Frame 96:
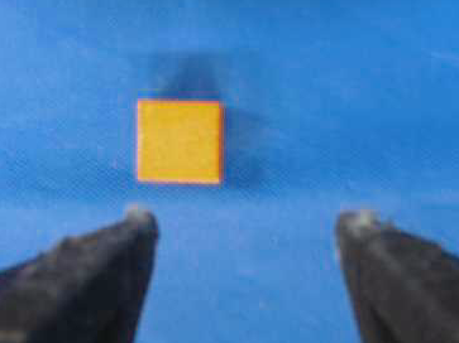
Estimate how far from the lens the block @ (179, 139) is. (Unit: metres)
0.26 meters, roughly.
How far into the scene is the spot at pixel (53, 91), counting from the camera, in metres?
0.28 meters, roughly.
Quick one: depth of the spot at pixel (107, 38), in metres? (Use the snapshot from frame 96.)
I'd estimate 0.28 meters.
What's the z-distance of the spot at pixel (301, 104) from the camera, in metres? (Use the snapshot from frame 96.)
0.28 meters.
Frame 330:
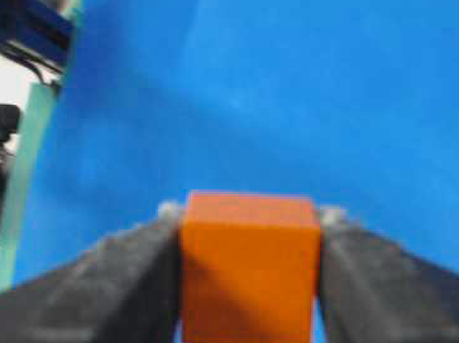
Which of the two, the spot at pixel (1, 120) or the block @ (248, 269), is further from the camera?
The spot at pixel (1, 120) is more distant.
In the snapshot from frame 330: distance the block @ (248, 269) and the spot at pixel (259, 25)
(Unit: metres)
~0.26 meters
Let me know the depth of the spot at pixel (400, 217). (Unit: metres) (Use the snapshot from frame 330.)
Close to 0.37 meters.
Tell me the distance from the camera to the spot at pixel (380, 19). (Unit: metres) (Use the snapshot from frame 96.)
I'd estimate 0.28 meters.
